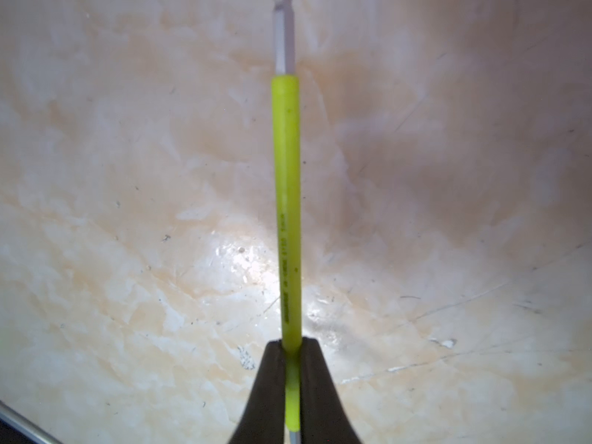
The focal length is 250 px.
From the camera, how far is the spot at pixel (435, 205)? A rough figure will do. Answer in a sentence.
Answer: The spot at pixel (435, 205) lies at roughly 123 mm from the camera.
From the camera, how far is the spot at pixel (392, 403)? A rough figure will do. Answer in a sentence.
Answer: The spot at pixel (392, 403) lies at roughly 152 mm from the camera.
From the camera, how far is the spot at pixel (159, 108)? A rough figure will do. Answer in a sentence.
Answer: The spot at pixel (159, 108) lies at roughly 119 mm from the camera.
